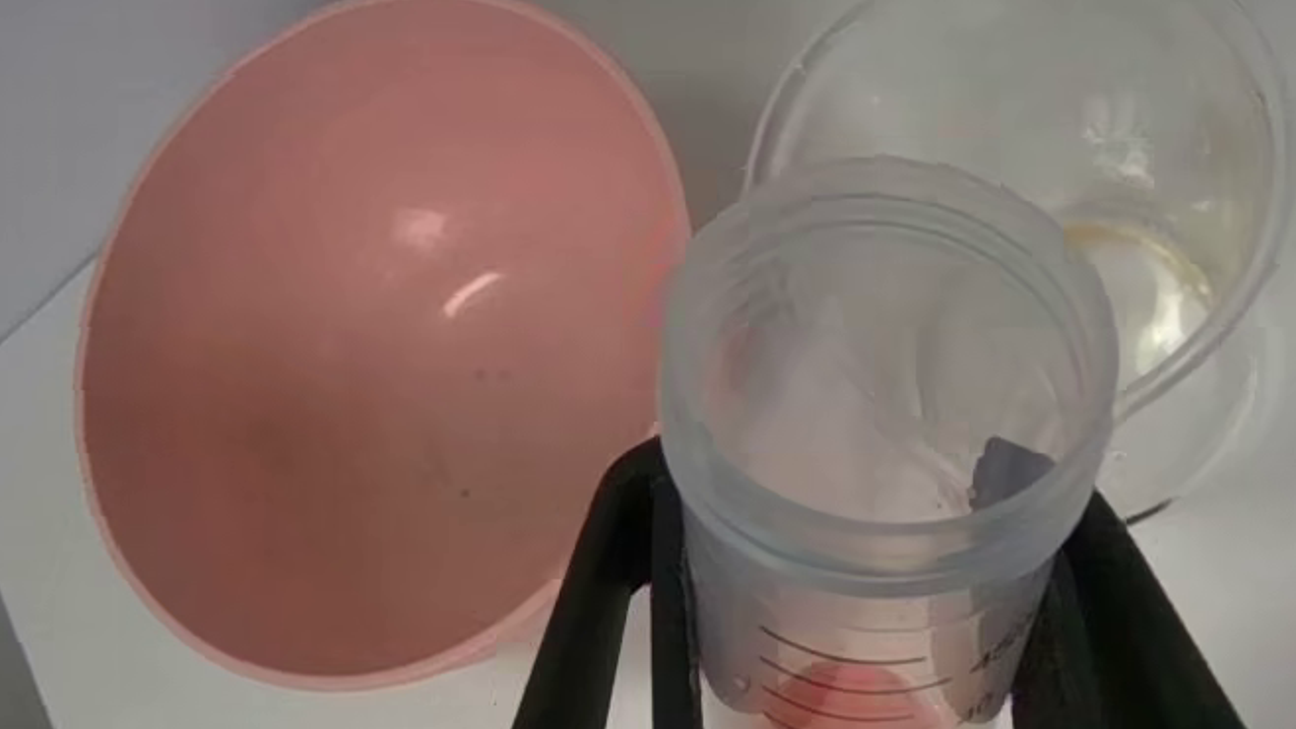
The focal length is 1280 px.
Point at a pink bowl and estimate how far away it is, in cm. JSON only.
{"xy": [402, 223], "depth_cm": 32.3}
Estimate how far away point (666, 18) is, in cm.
33.6
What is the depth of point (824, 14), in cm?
32.0
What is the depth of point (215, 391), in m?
0.31
